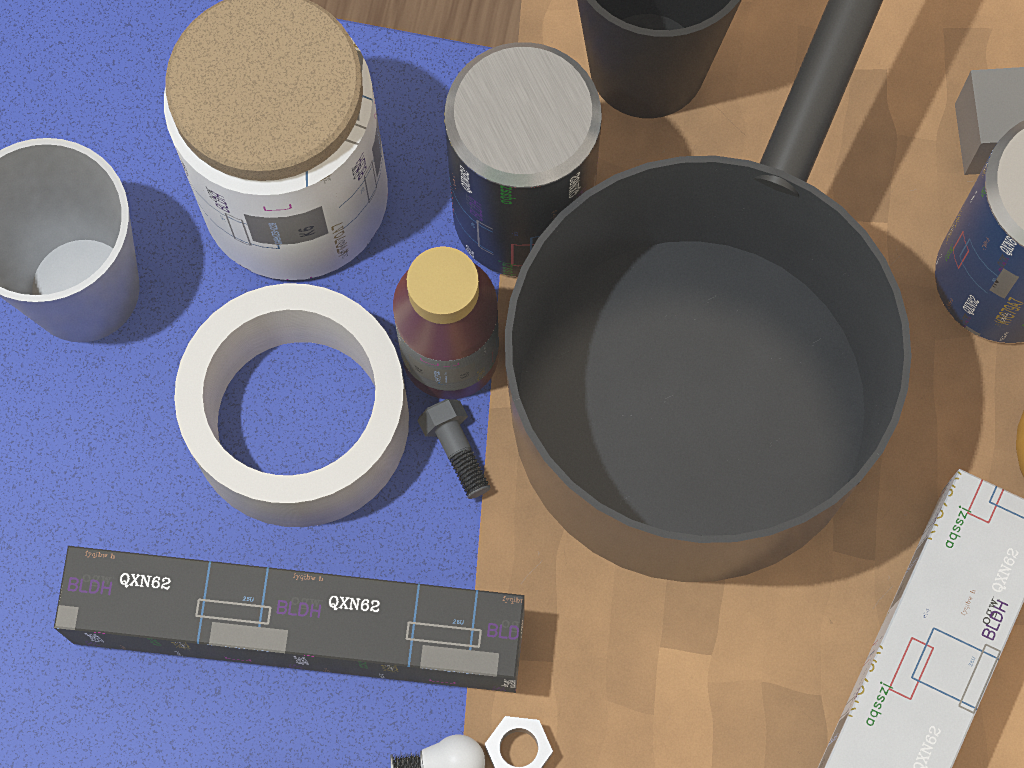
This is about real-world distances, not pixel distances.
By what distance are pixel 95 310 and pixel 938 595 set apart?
1.277ft

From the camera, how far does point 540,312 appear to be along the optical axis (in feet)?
3.20

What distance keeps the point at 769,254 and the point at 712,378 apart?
0.06m

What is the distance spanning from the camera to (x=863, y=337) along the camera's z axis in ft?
3.15

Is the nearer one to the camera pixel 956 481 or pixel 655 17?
pixel 956 481

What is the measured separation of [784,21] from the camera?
103.7cm

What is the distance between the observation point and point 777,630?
0.95 meters

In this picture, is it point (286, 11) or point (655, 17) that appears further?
point (655, 17)

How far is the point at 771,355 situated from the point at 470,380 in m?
0.14

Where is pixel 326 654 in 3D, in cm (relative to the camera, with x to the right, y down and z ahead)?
(-7.9, 11.5, 90.7)

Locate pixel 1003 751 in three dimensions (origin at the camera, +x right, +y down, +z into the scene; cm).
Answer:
(21.6, 16.2, 93.7)

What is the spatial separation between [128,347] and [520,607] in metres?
0.23

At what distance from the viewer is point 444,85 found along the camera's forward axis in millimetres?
1030

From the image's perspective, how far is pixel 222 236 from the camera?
97.0 centimetres

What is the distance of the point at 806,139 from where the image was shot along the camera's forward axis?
915mm

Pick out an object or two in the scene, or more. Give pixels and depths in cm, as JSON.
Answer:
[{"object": "jar", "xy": [278, 135], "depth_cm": 87.8}, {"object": "block", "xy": [987, 112], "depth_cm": 98.1}]

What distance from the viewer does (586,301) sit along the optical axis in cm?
99.3
